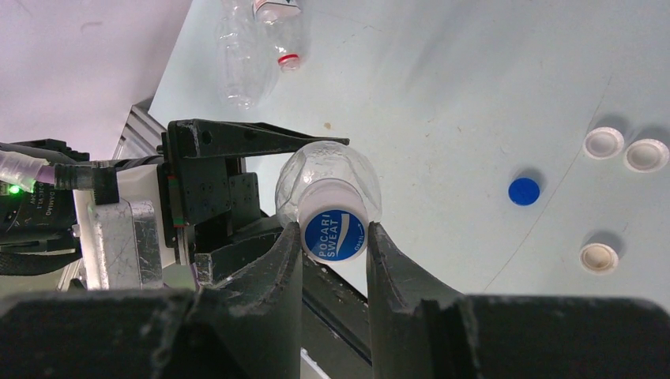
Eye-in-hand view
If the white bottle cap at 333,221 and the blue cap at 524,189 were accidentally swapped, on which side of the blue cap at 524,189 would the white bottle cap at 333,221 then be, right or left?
Right.
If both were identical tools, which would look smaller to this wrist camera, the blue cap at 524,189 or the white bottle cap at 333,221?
The blue cap.
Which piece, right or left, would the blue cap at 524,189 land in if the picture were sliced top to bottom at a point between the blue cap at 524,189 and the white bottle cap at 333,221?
Right.
